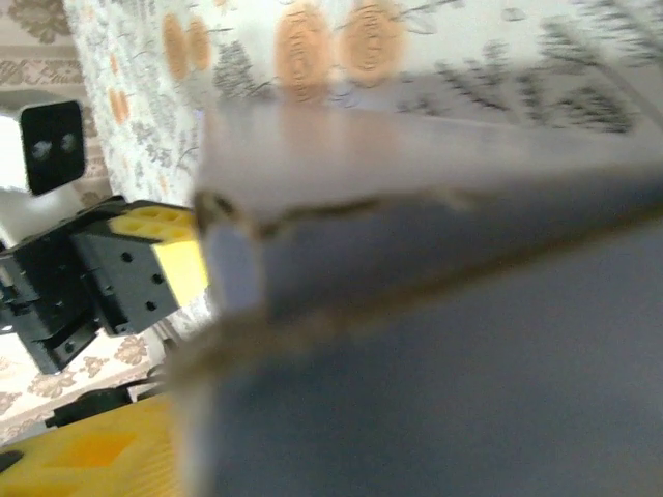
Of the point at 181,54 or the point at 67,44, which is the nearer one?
the point at 181,54

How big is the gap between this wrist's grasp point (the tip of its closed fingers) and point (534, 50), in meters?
0.098

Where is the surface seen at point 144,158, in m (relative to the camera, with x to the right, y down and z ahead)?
(-0.192, -0.090, 0.407)

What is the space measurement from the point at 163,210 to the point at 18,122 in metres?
0.076

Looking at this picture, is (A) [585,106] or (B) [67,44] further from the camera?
(B) [67,44]

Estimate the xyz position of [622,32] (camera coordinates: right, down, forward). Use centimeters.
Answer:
(6.1, -4.6, 8.5)

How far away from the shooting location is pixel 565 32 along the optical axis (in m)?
0.093

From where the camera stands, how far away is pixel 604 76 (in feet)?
0.293

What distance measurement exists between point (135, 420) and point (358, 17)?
13.8 centimetres

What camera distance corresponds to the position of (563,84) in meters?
0.096

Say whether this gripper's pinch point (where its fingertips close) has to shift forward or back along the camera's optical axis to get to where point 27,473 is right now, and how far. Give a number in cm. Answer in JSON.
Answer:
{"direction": "back", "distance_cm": 3.5}

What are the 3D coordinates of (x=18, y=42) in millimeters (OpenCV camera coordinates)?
(-427, -277, 541)

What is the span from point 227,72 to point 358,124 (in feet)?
0.365

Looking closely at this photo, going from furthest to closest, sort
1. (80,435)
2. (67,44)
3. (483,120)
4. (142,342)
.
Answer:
(142,342) → (67,44) → (483,120) → (80,435)

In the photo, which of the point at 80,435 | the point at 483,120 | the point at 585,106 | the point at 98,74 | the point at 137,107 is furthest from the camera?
the point at 98,74

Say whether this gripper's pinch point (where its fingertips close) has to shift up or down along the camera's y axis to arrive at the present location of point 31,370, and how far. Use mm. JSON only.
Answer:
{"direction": "down", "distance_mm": 167}

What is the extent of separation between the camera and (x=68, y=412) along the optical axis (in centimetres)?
42.2

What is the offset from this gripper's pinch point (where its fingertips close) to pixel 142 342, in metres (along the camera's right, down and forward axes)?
(-0.373, 0.146, 0.684)

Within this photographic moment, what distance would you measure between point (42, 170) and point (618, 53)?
226 mm

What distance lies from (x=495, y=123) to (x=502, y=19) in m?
0.026

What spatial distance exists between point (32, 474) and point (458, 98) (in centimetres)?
12.7

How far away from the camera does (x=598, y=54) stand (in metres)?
0.089

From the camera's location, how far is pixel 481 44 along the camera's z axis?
0.358ft

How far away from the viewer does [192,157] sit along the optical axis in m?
0.302

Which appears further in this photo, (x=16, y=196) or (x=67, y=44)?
(x=67, y=44)

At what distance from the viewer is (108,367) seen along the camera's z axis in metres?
0.747

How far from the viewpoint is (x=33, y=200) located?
0.655ft
